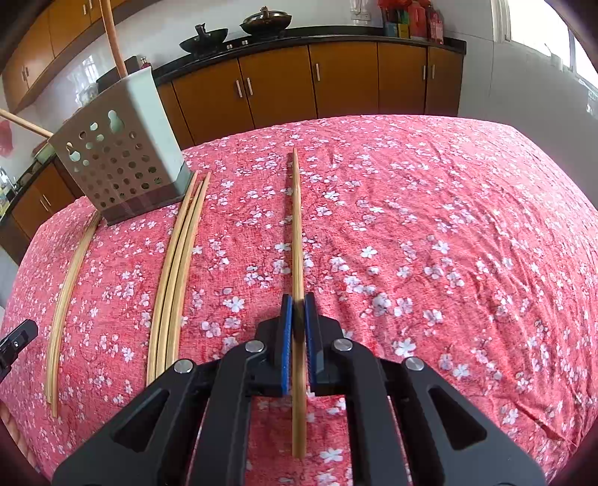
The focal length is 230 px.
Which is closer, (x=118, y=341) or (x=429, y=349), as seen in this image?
(x=429, y=349)

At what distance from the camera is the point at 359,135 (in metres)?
0.251

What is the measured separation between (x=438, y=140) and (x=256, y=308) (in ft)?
0.946

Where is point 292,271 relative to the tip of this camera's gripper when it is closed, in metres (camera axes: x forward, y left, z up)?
(0.011, 0.005, 0.019)

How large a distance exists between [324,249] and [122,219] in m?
0.228

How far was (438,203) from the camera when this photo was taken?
0.166m

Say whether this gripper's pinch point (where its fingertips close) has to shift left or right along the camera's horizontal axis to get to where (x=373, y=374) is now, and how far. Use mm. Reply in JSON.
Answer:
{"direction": "right", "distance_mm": 21}

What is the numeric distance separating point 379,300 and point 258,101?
4.120 ft

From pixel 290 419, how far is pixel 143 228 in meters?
0.210

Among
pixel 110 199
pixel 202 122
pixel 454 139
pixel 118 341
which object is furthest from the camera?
pixel 202 122

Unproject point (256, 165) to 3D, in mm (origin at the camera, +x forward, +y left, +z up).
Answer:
(231, 45, 82)

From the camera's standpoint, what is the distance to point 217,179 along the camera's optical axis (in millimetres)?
224

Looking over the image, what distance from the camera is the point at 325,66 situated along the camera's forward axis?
96.2cm

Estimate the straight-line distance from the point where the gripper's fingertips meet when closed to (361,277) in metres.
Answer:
0.040

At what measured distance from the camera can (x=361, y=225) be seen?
159 mm

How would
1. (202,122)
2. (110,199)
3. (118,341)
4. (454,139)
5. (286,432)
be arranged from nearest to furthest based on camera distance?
(286,432), (118,341), (110,199), (454,139), (202,122)

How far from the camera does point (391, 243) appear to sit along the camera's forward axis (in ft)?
0.475

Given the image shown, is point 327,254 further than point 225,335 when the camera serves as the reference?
Yes

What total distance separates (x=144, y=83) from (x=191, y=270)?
16.8 cm

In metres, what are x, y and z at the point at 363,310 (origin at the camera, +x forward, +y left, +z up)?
(0.119, -0.035, -0.037)

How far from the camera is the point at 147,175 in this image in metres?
0.180

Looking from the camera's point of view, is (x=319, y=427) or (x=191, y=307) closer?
(x=319, y=427)

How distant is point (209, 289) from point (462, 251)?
0.173 meters

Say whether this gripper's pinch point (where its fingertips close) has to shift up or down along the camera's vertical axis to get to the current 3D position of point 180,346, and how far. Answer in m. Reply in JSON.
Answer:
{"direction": "down", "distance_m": 0.026}

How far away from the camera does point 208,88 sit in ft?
3.059

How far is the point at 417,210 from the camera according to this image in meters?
0.162

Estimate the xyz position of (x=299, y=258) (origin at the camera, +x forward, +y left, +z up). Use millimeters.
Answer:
(143, -1, -9)
